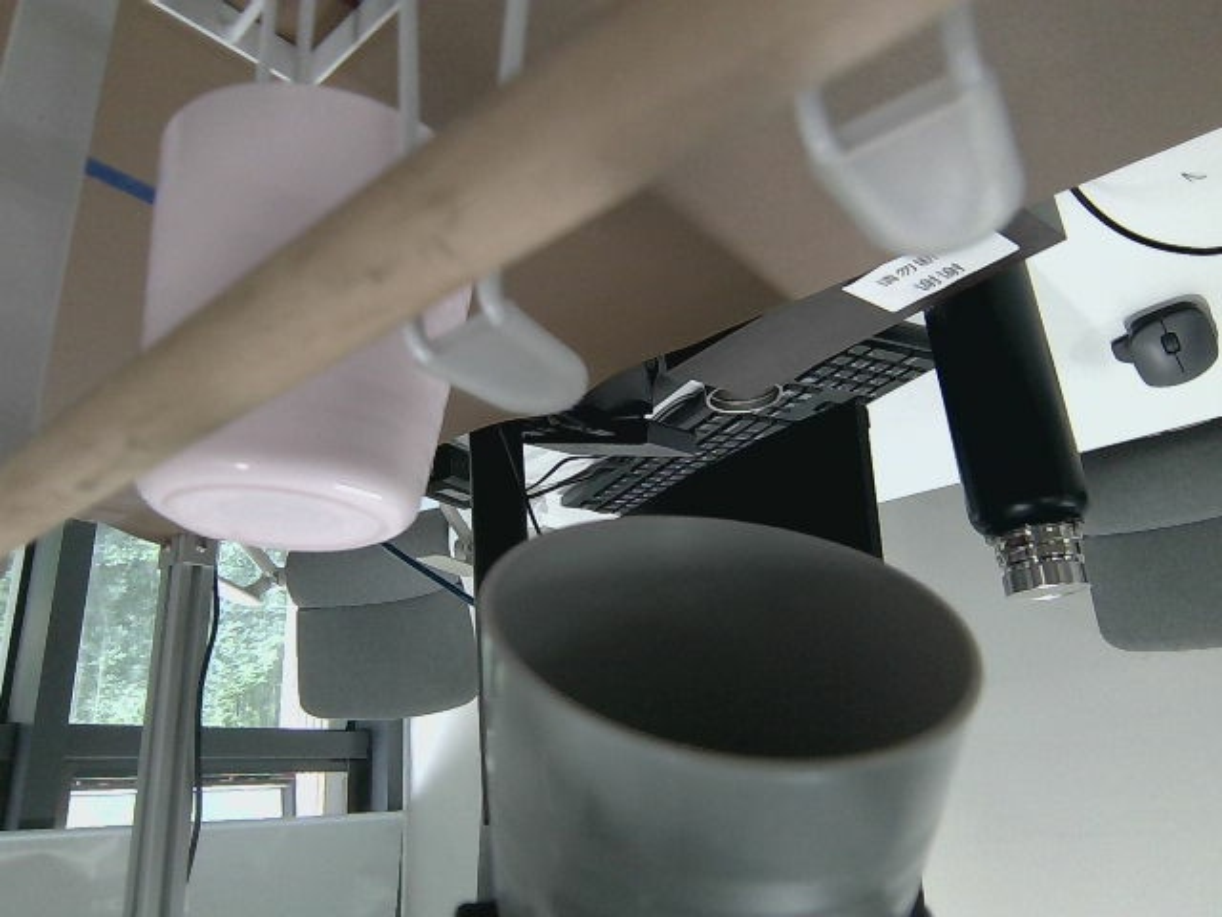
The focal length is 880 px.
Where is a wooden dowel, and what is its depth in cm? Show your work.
Pixel: (438, 251)
Edges: (410, 157), (479, 276)
Size in the image = √((479 - 410)² + (276 - 157)²) = 138 px
Actual size ≈ 1.2 cm
Distance from the camera = focal length × actual size / size in the image = 880 × 1.2 / 138 = 7.7 cm
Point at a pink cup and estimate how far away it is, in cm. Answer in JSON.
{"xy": [258, 191], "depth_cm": 17.4}
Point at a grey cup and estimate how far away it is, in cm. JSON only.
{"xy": [724, 705], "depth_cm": 15.5}
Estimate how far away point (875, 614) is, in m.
0.13
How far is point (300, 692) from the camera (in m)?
1.94
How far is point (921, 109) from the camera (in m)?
0.10
